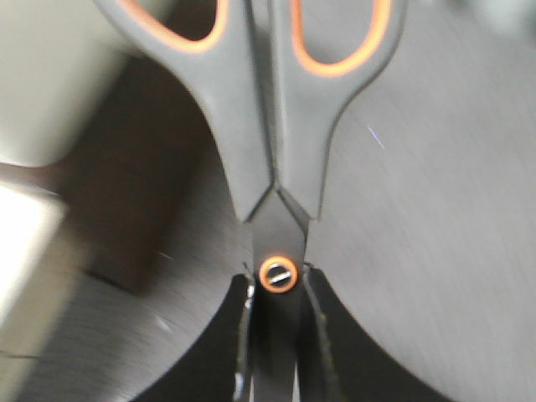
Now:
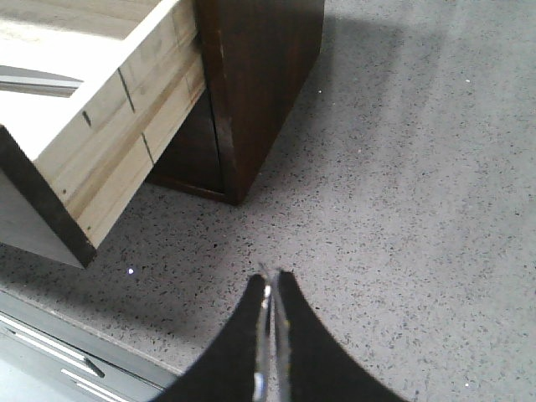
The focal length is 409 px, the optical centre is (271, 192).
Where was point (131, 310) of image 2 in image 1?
out of view
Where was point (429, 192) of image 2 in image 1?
hidden
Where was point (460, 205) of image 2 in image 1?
hidden
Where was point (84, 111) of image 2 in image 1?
out of view
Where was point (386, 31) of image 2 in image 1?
hidden
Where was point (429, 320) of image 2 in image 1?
out of view
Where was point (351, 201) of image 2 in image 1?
hidden
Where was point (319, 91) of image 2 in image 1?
hidden
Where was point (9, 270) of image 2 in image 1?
out of view
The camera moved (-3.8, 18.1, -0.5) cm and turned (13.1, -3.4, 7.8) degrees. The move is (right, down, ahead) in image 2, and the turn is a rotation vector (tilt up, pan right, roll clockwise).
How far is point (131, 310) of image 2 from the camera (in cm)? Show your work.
Same point in image 1: out of view, so can't triangulate
Estimated depth: about 28.3 cm
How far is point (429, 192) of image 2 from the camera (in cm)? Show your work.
Same point in image 1: hidden, so can't triangulate
Estimated depth: about 34.4 cm
